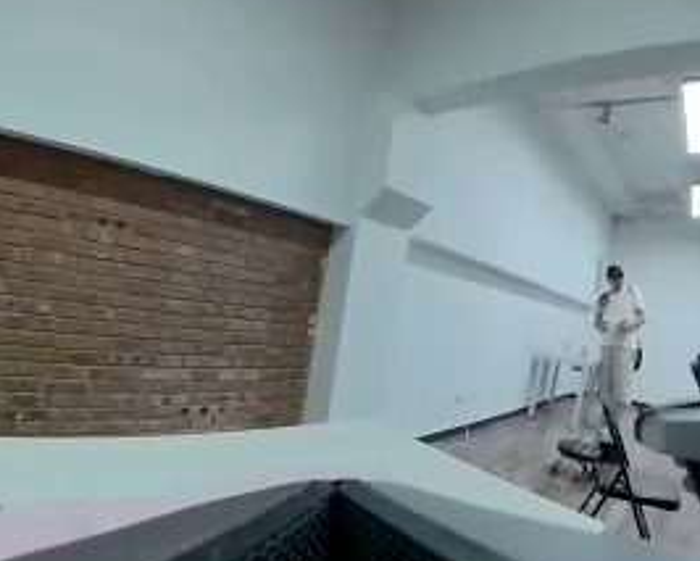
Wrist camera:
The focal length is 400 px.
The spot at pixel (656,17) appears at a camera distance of 1150 millimetres.
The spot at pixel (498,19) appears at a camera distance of 1640 millimetres.
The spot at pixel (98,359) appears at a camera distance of 1407 millimetres.
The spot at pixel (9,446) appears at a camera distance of 478 millimetres.
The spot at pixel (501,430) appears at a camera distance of 3708 millimetres.
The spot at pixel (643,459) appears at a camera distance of 2872 millimetres.
